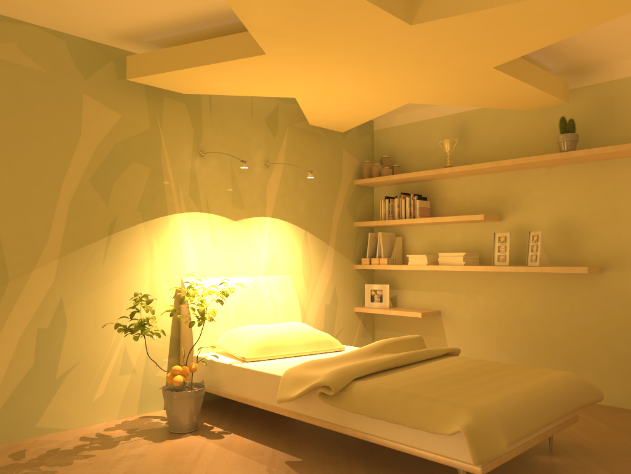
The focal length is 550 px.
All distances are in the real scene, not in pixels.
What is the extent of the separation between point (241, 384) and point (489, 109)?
9.84ft

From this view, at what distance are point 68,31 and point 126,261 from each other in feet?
4.77

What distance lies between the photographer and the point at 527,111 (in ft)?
14.2

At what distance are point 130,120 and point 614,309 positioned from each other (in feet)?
11.7

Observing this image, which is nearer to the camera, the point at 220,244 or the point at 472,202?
the point at 220,244

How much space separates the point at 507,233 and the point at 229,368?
2.37 meters

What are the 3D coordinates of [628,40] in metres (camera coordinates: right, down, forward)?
(1.97, -1.23, 3.43)

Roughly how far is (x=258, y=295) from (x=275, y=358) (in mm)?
774

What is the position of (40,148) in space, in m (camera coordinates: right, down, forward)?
(-1.62, -0.52, 3.21)

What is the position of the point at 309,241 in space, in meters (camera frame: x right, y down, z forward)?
(-0.05, 0.04, 4.76)

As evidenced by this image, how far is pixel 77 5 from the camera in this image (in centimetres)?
298

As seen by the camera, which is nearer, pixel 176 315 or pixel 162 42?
pixel 162 42

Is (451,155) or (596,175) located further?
(451,155)

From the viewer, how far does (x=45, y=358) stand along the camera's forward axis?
320 centimetres

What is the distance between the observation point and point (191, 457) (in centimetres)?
283

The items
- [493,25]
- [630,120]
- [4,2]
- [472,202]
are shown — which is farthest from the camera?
[472,202]

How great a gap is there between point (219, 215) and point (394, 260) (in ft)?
5.74

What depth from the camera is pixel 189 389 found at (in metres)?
3.29

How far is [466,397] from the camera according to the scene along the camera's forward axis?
2.38 metres

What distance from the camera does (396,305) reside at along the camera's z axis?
5.17 meters

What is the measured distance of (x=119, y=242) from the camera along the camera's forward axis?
3539 mm

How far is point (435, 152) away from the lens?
16.1 ft

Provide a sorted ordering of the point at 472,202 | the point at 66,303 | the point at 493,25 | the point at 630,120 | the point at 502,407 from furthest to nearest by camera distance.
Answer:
the point at 472,202 → the point at 630,120 → the point at 66,303 → the point at 493,25 → the point at 502,407
